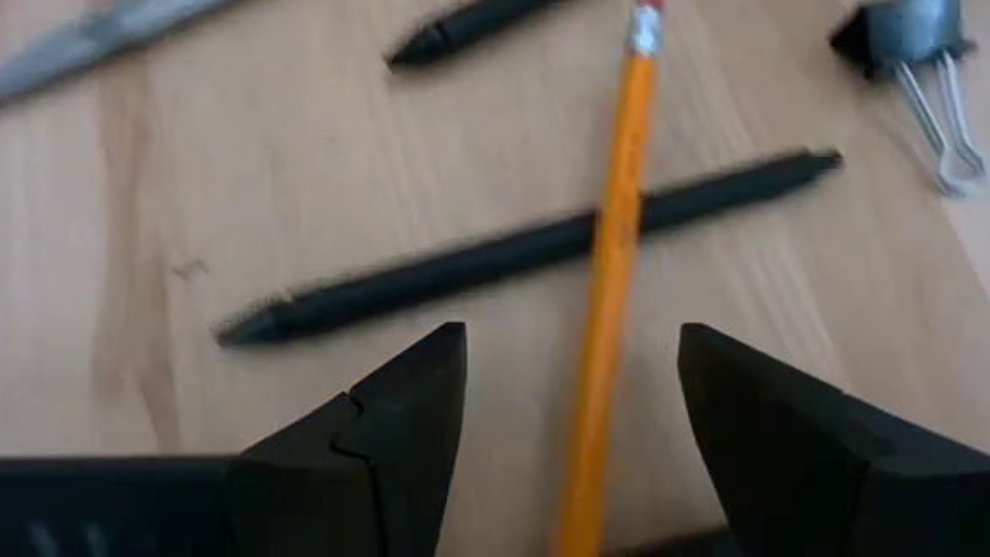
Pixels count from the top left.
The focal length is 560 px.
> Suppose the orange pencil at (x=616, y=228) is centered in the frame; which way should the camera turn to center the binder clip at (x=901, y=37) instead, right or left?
right
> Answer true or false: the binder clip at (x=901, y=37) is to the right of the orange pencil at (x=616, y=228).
true
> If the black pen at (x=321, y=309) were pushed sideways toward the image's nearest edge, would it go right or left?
left
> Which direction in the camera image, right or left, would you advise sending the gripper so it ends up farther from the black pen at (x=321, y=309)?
right
